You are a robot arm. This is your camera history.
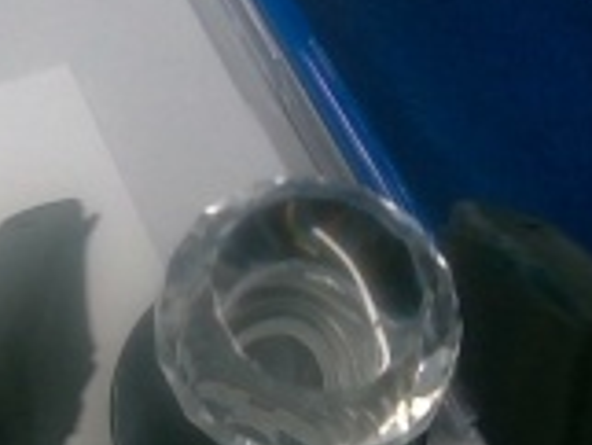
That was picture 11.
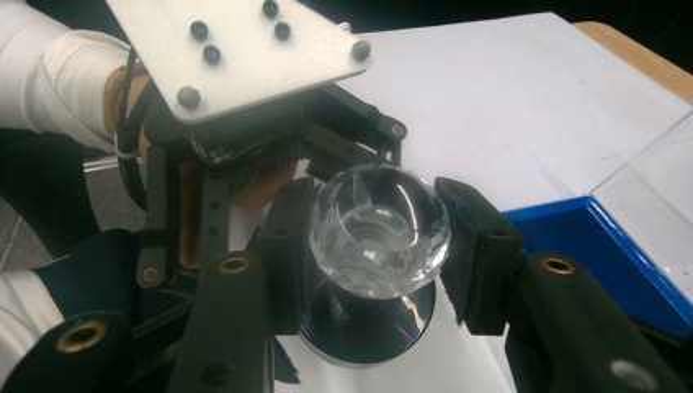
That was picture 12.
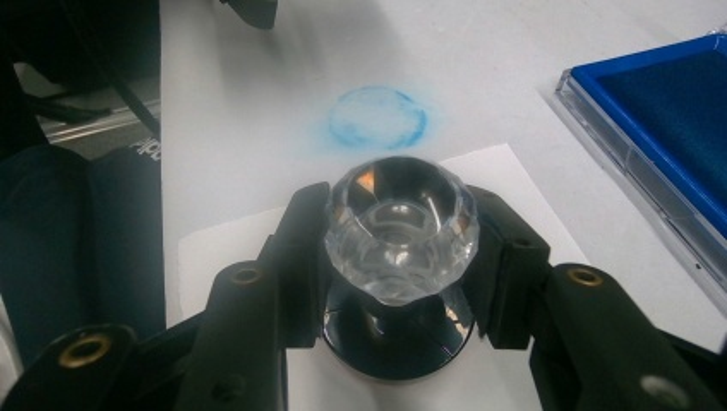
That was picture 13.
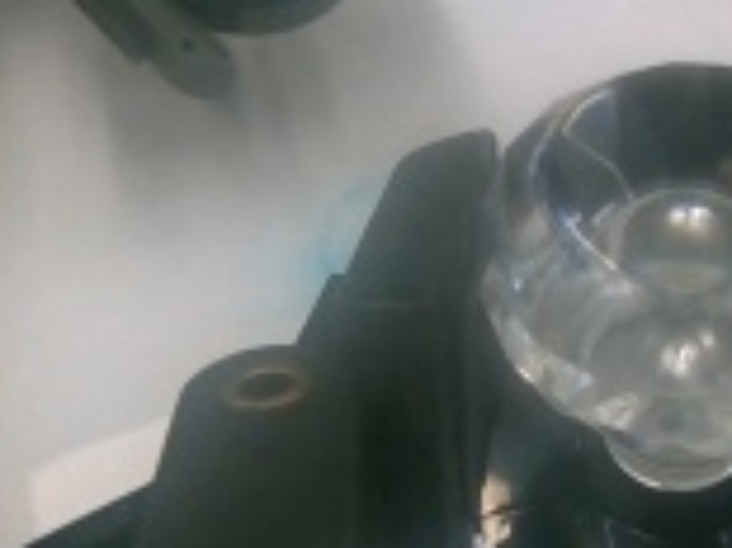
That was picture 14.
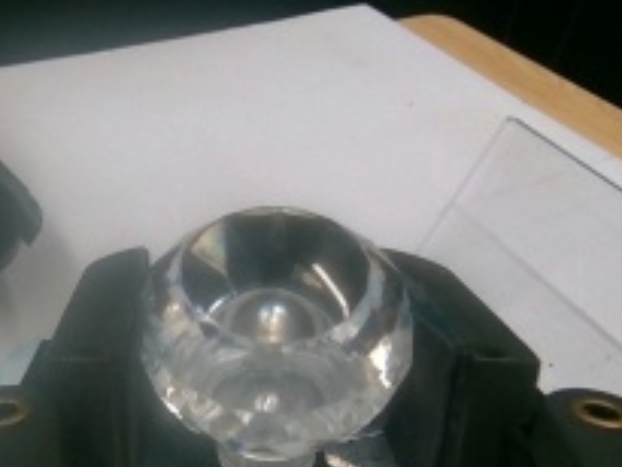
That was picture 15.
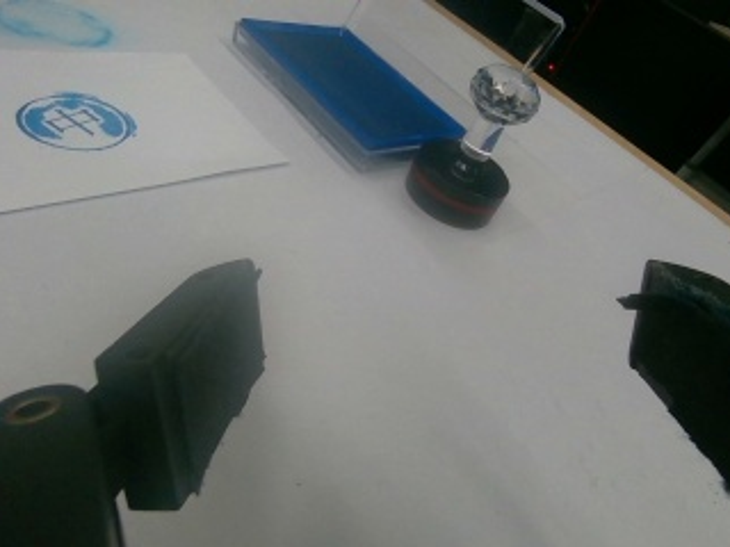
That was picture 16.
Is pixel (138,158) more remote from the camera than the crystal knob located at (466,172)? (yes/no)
No
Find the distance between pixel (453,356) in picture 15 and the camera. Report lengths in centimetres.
7.9 cm
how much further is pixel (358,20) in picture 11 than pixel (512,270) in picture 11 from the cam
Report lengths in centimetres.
8.9 cm
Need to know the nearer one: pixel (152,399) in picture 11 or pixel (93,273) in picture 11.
Pixel (152,399) in picture 11
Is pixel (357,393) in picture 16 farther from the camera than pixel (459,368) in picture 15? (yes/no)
Yes
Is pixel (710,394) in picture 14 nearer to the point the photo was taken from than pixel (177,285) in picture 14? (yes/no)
Yes
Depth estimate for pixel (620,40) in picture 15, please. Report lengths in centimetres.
150.5 cm
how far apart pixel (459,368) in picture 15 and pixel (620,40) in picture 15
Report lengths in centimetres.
160.4 cm
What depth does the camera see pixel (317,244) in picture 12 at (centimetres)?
8.4 cm
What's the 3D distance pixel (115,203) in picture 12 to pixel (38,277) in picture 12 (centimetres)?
95.1 cm
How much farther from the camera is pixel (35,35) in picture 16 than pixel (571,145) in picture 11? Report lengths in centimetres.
8.3 cm
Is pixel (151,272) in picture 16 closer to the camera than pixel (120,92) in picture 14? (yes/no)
Yes
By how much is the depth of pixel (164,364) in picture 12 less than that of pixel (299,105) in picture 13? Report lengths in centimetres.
13.4 cm
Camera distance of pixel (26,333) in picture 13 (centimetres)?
17.3 cm
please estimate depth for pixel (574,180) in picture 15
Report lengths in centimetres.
28.2 cm
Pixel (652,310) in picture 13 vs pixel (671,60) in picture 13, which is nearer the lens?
Pixel (652,310) in picture 13
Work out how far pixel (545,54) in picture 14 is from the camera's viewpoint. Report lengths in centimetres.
30.9 cm
